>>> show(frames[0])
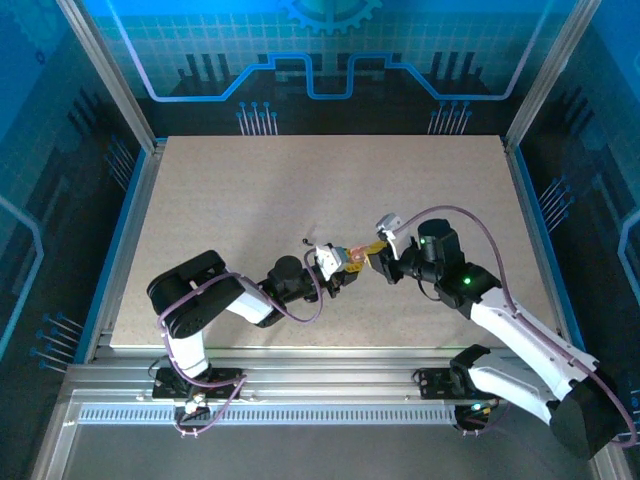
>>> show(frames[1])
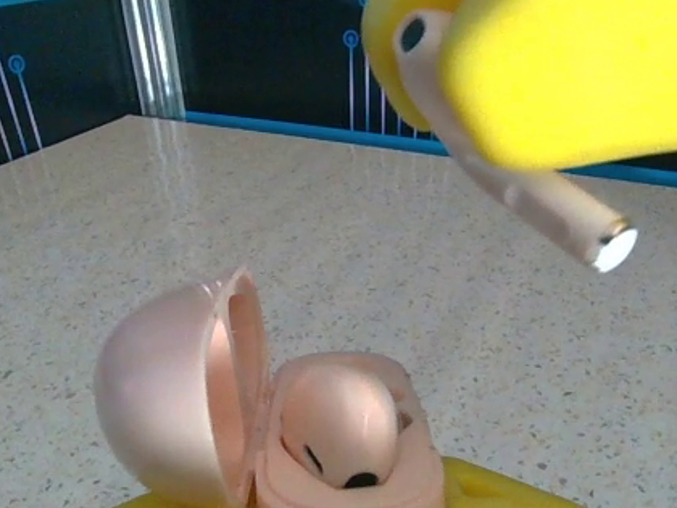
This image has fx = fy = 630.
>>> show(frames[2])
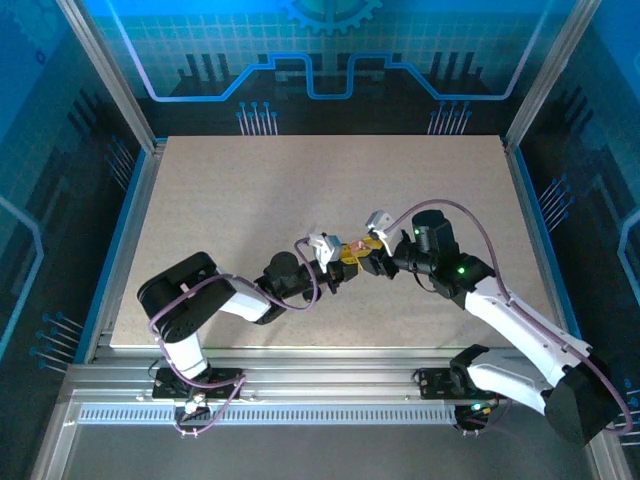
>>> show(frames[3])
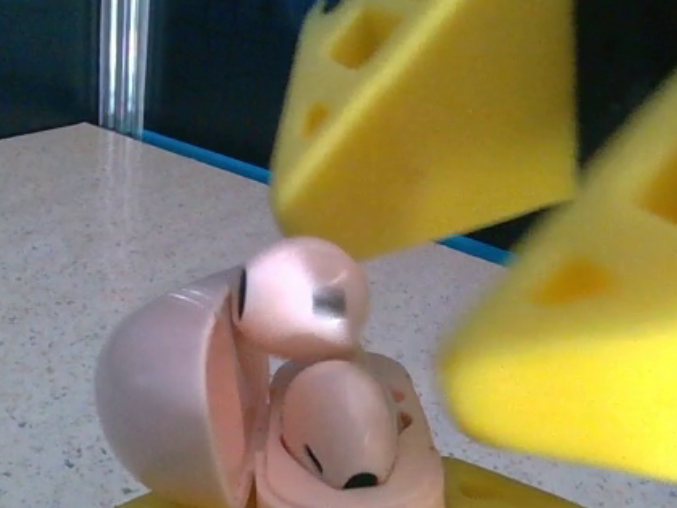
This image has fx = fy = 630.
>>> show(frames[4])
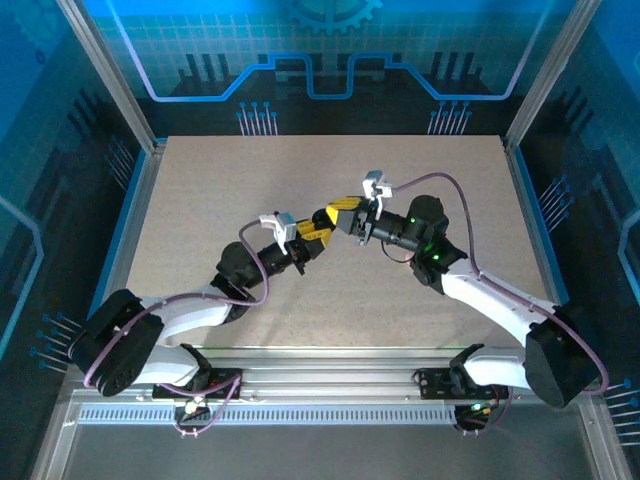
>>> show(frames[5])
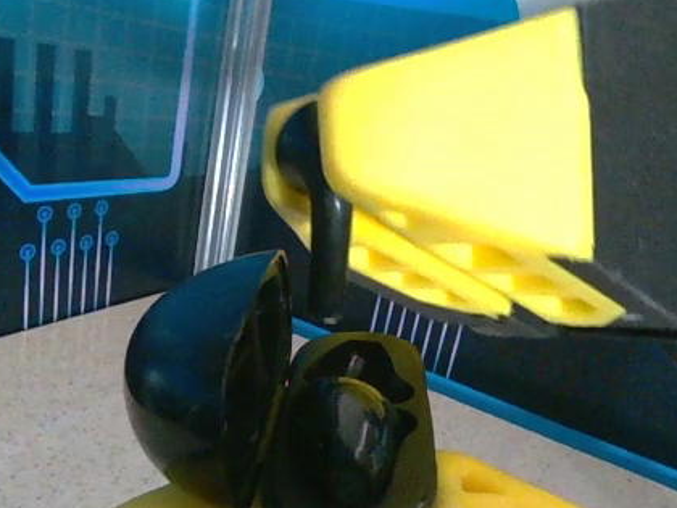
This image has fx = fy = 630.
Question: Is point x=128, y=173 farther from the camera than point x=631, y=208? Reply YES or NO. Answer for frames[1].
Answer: YES

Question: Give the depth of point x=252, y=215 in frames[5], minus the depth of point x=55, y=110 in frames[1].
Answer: 21.0 centimetres

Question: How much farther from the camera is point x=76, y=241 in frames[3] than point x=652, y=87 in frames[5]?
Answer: 38.6 centimetres

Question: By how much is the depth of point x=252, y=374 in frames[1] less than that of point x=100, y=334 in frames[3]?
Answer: 29.8 centimetres

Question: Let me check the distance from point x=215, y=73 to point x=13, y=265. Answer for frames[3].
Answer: Around 36.5 centimetres

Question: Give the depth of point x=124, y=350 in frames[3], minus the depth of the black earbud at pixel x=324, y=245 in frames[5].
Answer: -2.4 centimetres

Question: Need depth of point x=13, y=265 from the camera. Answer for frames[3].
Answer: Around 43.1 centimetres

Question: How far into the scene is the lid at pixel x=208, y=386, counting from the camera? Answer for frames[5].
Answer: Around 6.4 centimetres

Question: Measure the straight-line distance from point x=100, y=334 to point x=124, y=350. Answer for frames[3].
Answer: Around 33.8 centimetres

